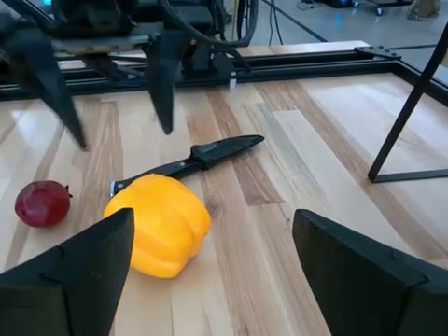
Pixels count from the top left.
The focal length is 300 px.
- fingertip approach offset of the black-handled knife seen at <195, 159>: 9.5 in
